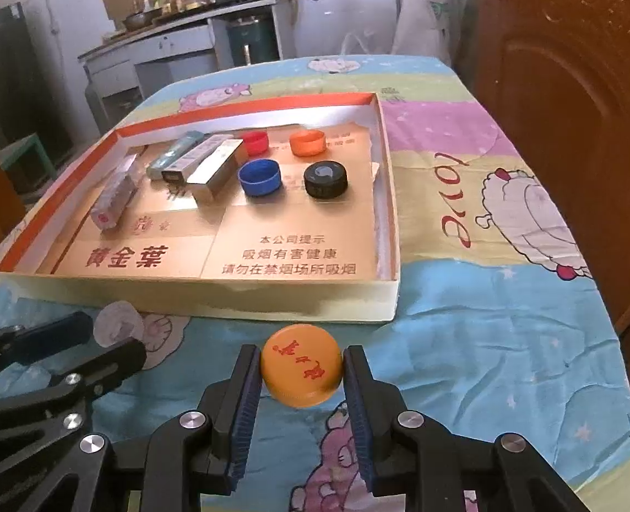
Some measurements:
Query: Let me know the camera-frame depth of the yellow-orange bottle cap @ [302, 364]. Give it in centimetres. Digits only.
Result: 11.3
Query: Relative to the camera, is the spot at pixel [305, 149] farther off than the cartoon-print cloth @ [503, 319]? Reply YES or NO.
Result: YES
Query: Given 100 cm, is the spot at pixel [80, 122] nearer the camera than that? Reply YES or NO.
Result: NO
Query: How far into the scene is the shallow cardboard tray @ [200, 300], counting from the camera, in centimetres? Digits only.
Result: 16.3
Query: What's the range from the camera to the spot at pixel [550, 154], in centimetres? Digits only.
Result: 55.0
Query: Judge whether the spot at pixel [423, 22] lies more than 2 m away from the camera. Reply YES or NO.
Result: NO
